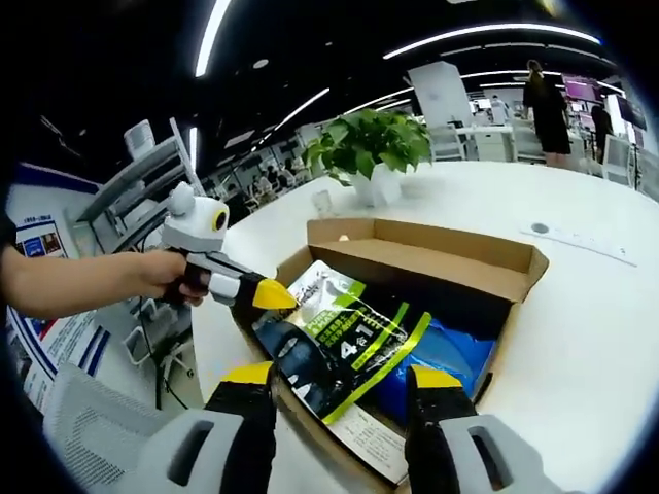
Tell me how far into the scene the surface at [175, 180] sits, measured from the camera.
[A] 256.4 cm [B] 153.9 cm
A
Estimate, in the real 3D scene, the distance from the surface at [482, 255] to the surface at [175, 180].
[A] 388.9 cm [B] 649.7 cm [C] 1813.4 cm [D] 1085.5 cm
A
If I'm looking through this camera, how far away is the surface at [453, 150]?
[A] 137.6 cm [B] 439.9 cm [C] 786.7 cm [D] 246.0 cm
D
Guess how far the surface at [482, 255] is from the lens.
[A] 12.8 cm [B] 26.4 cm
B
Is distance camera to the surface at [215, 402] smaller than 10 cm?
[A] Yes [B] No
A
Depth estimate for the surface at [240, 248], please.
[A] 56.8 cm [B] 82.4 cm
B
